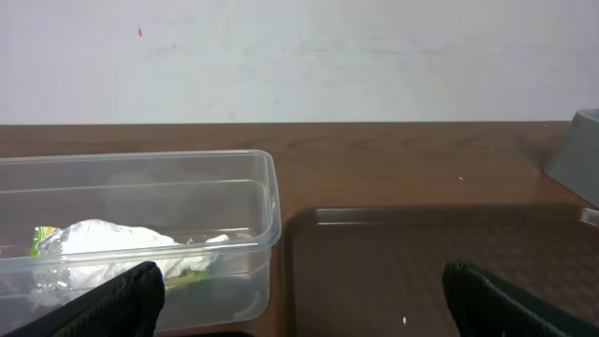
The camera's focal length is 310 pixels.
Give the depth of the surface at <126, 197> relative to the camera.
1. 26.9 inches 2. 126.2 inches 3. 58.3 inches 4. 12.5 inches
4

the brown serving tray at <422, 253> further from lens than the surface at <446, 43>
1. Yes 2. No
2

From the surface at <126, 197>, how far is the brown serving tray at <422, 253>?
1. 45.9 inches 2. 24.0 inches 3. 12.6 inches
3

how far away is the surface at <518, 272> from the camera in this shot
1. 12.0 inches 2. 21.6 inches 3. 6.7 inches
1

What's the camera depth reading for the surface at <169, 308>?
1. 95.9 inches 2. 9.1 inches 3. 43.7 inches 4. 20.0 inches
2

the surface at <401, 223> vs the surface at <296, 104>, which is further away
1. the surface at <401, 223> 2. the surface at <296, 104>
2

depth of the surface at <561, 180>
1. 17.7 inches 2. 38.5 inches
1

